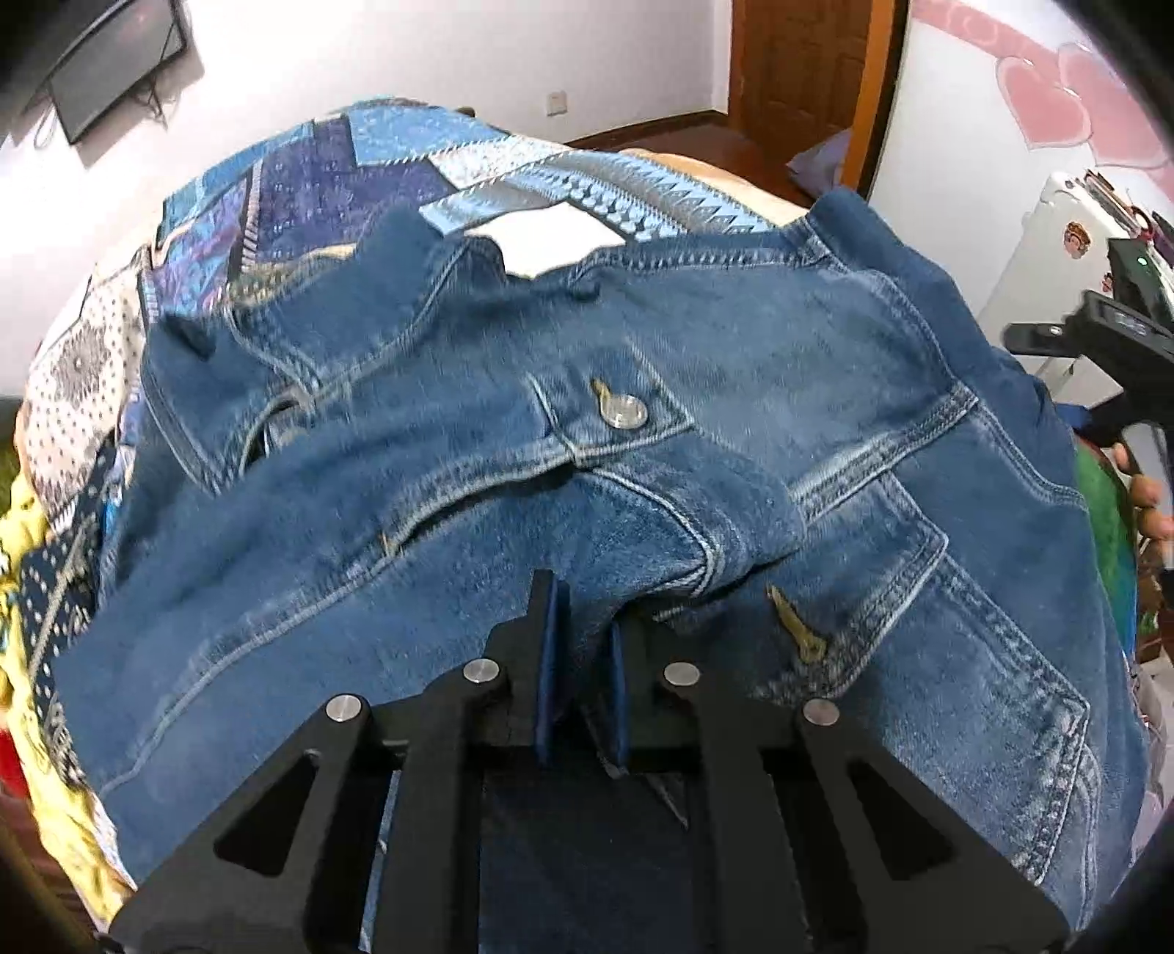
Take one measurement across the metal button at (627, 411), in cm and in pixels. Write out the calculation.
Physical size ≈ 1.7 cm
Edges: (600, 410), (647, 413)
Size in pixels = √((647 − 600)² + (413 − 410)²) = 47 px
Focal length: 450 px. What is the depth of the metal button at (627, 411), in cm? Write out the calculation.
Depth = focal length × physical size ÷ size in pixels = 450 × 1.7 ÷ 47 = 16.3 cm
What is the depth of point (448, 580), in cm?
13.2
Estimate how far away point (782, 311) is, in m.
0.180
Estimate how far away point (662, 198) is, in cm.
24.9
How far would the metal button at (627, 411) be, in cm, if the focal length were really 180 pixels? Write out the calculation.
Depth = focal length × physical size ÷ size in pixels = 180 × 1.7 ÷ 47 = 6.5 cm
